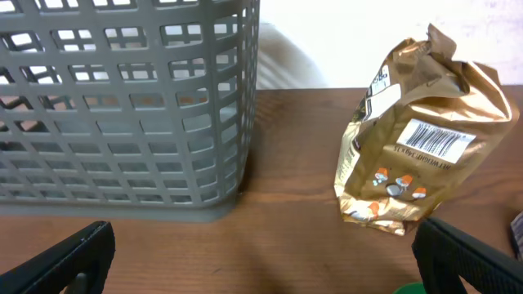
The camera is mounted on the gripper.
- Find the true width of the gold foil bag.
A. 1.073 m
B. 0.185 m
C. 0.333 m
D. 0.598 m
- B
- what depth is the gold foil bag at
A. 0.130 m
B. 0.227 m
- B
